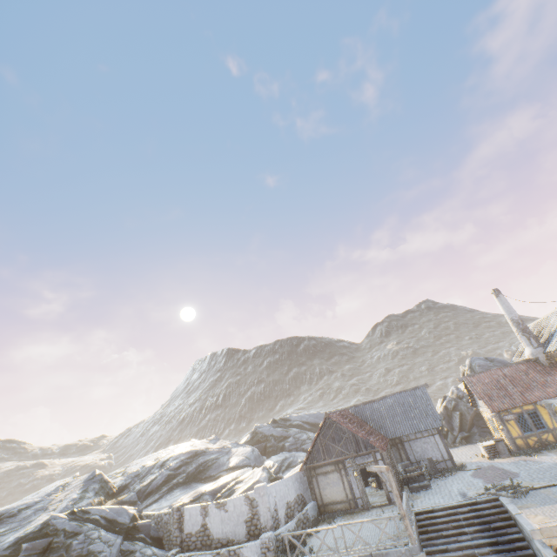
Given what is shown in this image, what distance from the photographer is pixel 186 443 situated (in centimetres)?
3356

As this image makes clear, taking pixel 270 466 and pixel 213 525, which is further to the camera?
pixel 270 466

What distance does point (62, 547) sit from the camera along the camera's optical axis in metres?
15.5

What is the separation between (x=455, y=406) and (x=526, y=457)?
1152 cm

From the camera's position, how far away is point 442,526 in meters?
14.5

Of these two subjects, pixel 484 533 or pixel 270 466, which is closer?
pixel 484 533

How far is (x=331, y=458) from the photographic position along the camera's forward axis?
19.6m

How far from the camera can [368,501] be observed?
18109 millimetres

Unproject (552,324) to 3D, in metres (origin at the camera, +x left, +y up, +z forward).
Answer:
(-23.50, -3.92, 23.91)

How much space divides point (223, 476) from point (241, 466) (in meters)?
1.95

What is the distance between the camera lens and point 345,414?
2350 centimetres

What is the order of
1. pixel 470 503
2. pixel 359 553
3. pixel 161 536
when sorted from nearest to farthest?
pixel 359 553 < pixel 470 503 < pixel 161 536

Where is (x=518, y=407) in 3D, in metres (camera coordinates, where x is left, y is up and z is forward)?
(-18.27, -9.85, 21.22)

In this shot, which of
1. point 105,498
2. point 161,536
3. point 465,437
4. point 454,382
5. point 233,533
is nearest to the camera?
point 233,533

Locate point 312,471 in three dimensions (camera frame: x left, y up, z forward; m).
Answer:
(-2.40, -13.83, 19.98)

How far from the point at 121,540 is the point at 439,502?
18.7 m

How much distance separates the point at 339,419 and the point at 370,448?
2543 millimetres

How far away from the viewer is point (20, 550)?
15766 mm

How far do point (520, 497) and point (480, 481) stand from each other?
3.93m

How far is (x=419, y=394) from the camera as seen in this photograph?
24.6 meters

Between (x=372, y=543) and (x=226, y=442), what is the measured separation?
2440 centimetres

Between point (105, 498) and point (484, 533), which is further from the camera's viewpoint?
point (105, 498)

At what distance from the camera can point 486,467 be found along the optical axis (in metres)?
19.5
